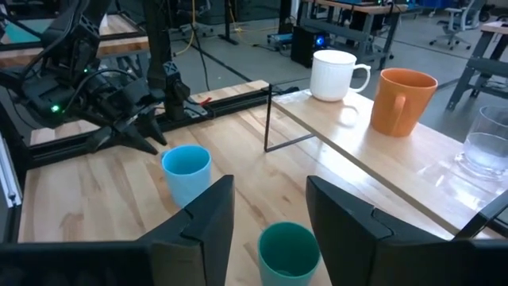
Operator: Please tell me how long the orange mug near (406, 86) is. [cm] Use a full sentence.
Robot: Tip to tip, the orange mug near (406, 86) measures about 12.1 cm.
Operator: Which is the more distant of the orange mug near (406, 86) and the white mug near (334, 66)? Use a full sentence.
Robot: Given the orange mug near (406, 86) and the white mug near (334, 66), the farther one from the lens is the white mug.
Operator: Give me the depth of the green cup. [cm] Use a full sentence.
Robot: The camera is separated from the green cup by 35.8 cm.
